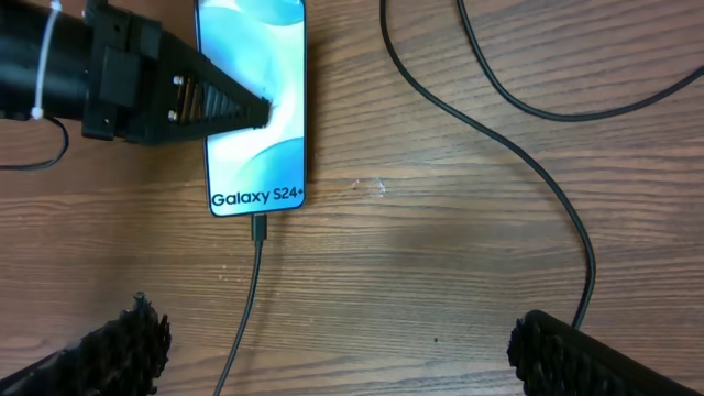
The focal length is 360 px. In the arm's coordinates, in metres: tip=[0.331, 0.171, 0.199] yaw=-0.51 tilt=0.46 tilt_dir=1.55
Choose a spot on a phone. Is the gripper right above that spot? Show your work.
Phone: pixel (253, 29)
Where the gripper would land: (407, 233)
Gap right in the image ≈ -0.104 m
Gap up in the image ≈ 0.149 m
Image right, in the arm's axes = (cos(yaw), sin(yaw)) = (cos(-0.51), sin(-0.51)) = (0.873, -0.488)
Image up, in the arm's axes = (-sin(yaw), cos(yaw)) = (0.488, 0.873)
Move = gap right × image right + gap up × image up = -0.104 × (0.873, -0.488) + 0.149 × (0.488, 0.873) = (-0.018, 0.181) m
New position = tip + move = (0.331, 0.171) + (-0.018, 0.181) = (0.313, 0.352) m
Distance to move = √((-0.018)² + 0.181²) = 0.182 m
Lined up (within 0.02 m)? 0.182 ≥ 0.02, so no
